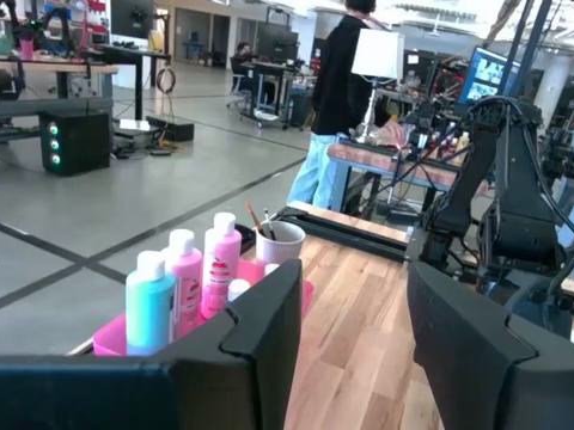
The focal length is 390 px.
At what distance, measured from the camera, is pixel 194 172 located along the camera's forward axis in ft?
12.802

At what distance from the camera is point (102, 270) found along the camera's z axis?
2.182 m

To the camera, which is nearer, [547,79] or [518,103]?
[518,103]

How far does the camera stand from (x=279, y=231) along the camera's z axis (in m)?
0.689

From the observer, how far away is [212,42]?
18.544ft

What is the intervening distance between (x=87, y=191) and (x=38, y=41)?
125.0 cm

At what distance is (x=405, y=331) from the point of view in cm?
62.2

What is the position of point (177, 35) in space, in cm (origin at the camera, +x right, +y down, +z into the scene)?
(-154.9, -257.4, 569.4)

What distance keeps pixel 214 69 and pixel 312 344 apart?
612.5 centimetres

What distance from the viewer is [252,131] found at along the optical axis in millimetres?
5737

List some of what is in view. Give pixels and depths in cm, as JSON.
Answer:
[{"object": "person", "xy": [339, 72], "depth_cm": 196.1}]

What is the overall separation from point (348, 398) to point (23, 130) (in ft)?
13.095

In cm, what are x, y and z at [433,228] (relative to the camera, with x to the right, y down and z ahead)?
(31.6, 3.0, 80.8)

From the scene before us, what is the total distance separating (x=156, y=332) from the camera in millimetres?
435

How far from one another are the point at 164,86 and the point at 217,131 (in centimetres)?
87.8

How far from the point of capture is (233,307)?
0.256 feet

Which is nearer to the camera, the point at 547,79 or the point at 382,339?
the point at 382,339

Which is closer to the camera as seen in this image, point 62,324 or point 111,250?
point 62,324
